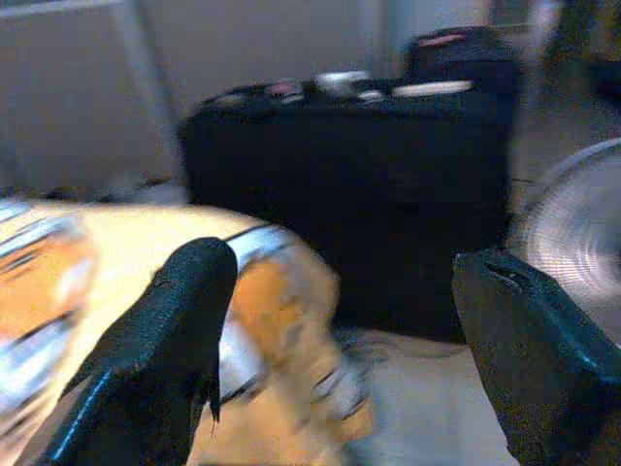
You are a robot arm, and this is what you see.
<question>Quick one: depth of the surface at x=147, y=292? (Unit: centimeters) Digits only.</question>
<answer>7.6</answer>
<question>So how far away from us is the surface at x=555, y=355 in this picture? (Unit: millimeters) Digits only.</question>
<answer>64</answer>
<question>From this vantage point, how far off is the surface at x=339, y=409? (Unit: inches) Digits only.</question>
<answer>23.6</answer>
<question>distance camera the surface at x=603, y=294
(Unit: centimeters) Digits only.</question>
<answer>75.7</answer>
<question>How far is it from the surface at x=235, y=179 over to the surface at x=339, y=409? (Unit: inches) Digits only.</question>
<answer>20.8</answer>
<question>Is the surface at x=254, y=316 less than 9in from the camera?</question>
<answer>no</answer>
